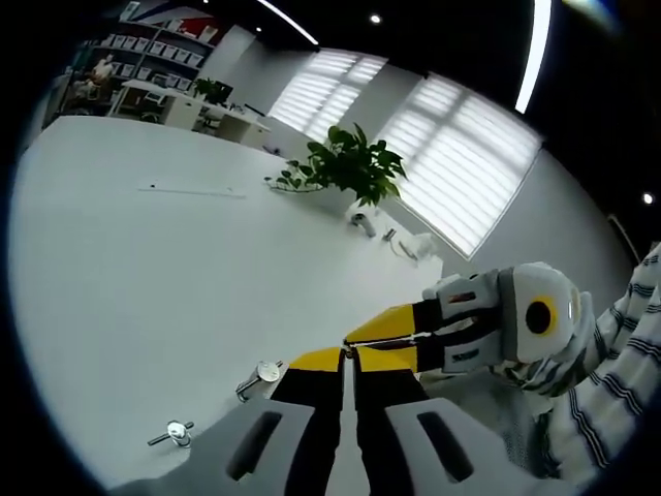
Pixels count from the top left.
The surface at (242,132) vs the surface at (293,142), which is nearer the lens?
The surface at (242,132).
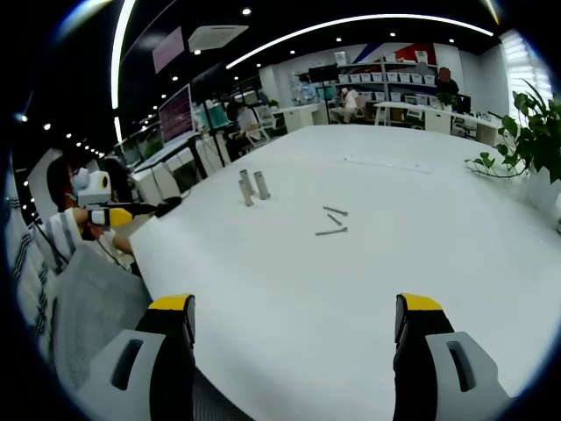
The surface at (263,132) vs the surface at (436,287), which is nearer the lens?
The surface at (436,287).
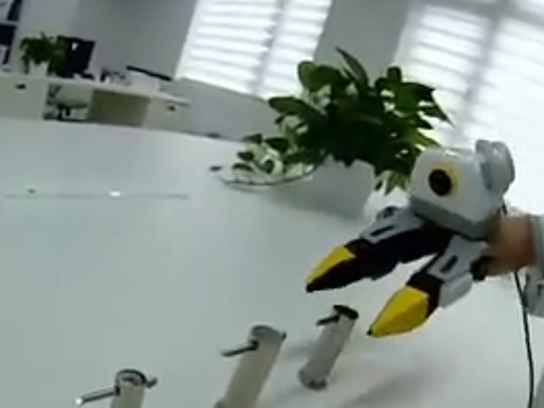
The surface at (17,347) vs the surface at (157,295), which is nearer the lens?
The surface at (17,347).
